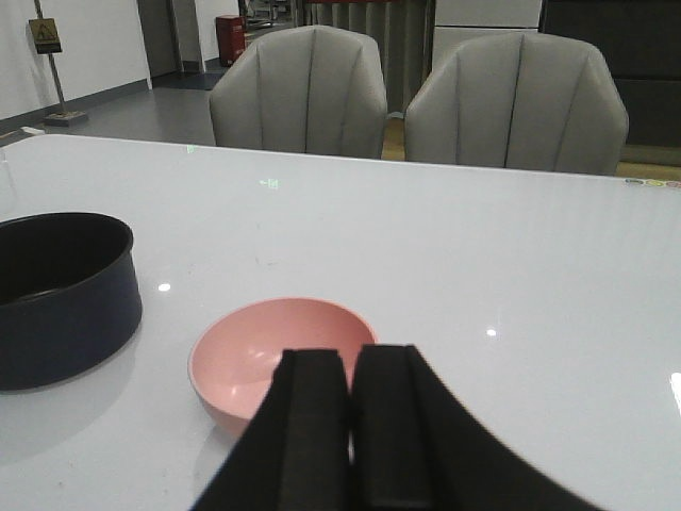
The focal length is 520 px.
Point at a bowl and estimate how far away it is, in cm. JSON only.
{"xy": [235, 357], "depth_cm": 40.6}
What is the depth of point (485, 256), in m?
0.61
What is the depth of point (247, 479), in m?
0.08
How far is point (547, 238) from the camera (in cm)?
64.2
